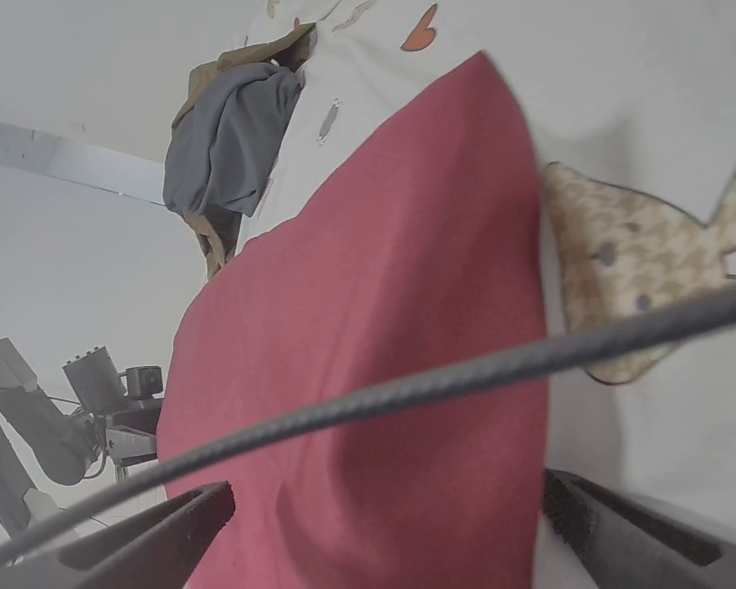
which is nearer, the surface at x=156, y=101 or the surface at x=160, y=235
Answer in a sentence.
It's the surface at x=156, y=101.
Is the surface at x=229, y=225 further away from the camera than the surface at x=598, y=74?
yes
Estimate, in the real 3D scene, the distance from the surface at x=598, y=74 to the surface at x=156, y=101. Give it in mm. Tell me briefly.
approx 1835 mm
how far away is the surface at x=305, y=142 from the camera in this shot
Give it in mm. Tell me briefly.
About 342 mm from the camera.
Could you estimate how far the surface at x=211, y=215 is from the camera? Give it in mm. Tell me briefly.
Estimated at 534 mm.
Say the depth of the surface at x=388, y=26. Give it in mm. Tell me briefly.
239 mm or so.
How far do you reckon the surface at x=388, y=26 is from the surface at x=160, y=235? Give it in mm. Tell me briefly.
3344 mm
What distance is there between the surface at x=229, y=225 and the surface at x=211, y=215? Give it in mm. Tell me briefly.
Just about 34 mm.
